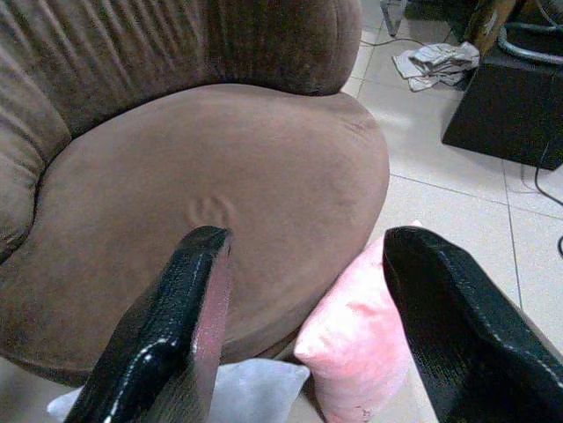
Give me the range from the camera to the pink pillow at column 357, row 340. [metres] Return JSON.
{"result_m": 0.472}
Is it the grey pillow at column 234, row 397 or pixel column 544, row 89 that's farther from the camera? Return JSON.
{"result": "pixel column 544, row 89"}
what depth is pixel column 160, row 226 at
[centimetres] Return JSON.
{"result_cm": 49.7}
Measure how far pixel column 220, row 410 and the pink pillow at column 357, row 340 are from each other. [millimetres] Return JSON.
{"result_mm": 193}
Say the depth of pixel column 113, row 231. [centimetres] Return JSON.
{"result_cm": 49.7}
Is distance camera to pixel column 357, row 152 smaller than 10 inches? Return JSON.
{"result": false}
